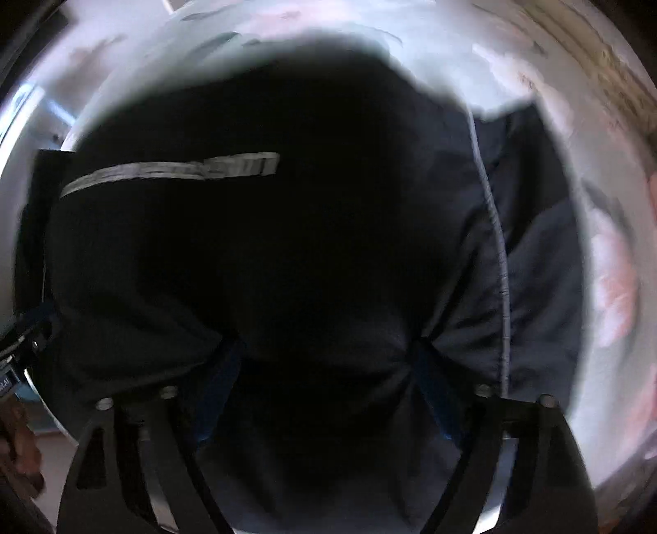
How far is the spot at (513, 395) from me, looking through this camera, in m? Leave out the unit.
0.130

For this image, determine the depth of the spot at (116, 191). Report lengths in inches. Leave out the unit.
4.4

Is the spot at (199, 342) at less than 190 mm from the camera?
Yes.

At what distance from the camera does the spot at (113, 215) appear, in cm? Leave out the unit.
11.0

